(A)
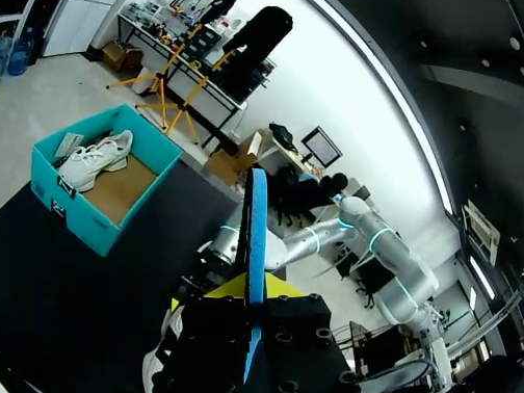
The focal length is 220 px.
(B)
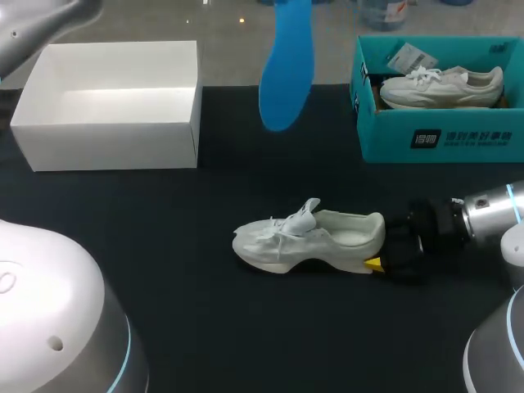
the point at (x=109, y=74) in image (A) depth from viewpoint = 206.6 centimetres.
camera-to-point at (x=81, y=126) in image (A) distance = 42.5 centimetres.
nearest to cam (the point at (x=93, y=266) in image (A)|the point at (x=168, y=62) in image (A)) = The point at (x=93, y=266) in image (A).
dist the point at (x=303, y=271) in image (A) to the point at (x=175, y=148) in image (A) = 243.7 centimetres.
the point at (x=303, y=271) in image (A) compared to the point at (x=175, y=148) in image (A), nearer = The point at (x=175, y=148) in image (A).
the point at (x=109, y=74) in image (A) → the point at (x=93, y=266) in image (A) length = 294.2 centimetres.
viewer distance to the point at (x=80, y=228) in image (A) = 37.3 centimetres.
